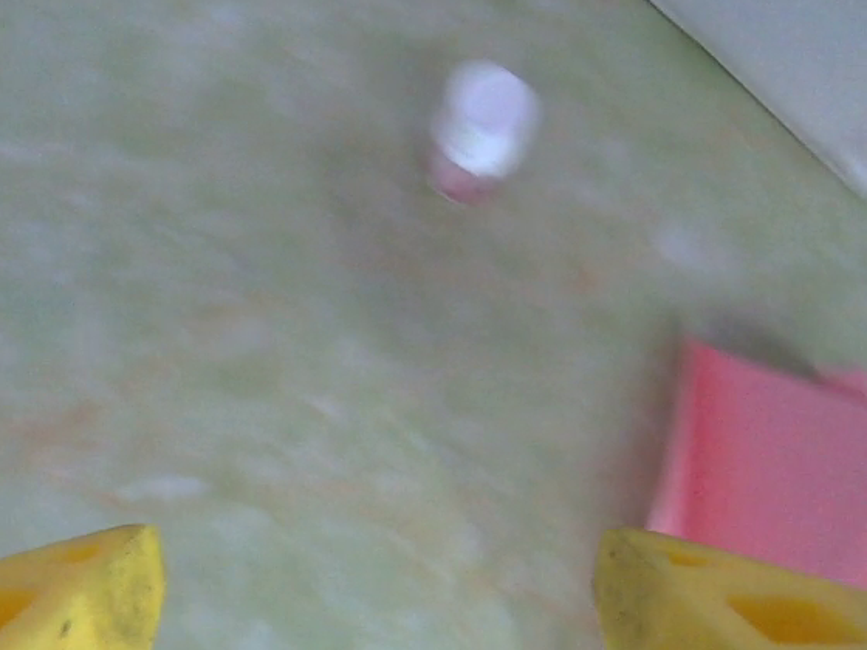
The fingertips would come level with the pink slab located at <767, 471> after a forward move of 4 inches.
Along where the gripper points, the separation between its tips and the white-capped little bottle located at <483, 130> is 5 inches.
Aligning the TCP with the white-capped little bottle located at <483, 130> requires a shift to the right.
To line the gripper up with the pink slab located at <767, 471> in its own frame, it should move 6 inches to the right and 3 inches down.
